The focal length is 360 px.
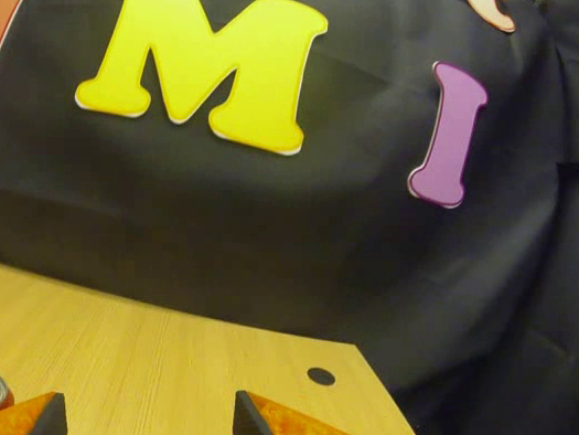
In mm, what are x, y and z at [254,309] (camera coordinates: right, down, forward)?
(-57, 183, 606)

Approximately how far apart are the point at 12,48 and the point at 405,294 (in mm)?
876

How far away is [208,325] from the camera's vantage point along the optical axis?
0.568 metres

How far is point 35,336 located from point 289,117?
51.1 cm

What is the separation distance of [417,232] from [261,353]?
370 millimetres

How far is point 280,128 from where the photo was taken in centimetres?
53.1

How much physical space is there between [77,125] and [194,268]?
0.325 m

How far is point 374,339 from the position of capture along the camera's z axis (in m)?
0.688

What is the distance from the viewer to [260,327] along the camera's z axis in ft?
2.036

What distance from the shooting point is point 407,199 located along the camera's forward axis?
615 millimetres

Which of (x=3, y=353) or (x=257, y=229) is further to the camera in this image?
(x=257, y=229)

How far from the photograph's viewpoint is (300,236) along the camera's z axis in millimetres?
582

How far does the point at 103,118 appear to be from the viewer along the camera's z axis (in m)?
0.459

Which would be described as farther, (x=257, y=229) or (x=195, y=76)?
(x=257, y=229)

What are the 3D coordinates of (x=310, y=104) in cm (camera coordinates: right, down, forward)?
(4.4, -19.9, 53.8)

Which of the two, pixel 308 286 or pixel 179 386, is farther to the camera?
pixel 308 286

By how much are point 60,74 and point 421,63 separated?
63.8 centimetres

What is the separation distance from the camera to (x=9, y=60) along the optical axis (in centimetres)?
39.4

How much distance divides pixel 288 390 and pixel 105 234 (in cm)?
39.5

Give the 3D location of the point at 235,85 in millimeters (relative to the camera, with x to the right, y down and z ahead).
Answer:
(-67, -226, 502)

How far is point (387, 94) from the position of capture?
0.573m
